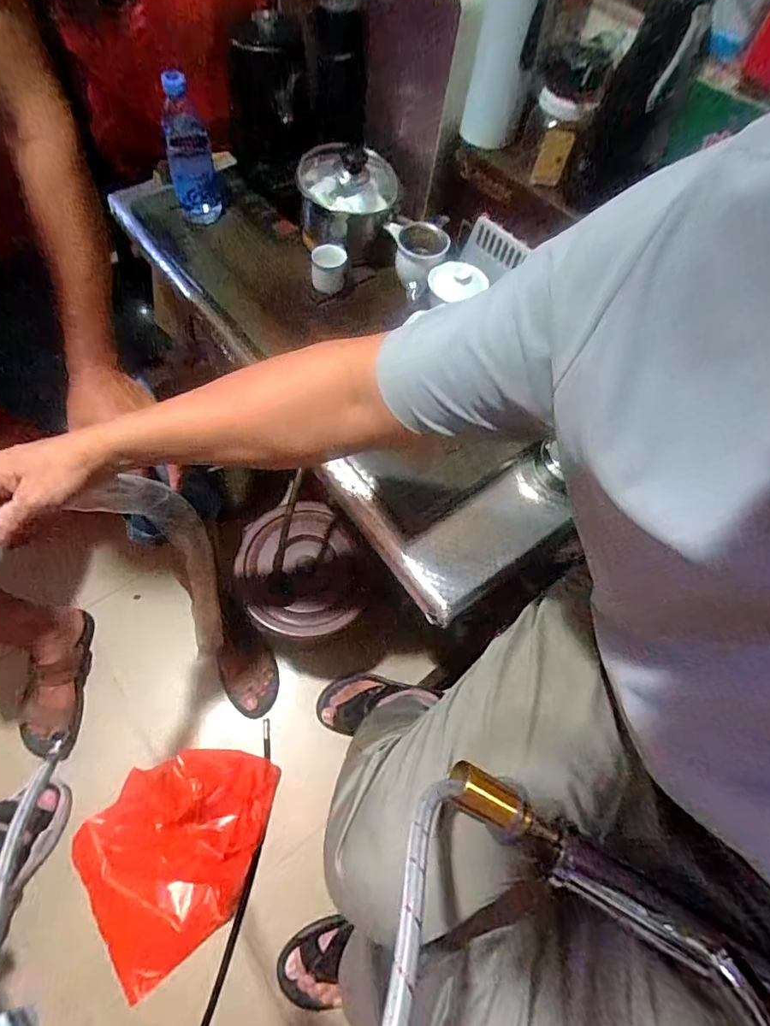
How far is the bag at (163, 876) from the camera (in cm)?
79.3
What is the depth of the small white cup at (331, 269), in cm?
76.2
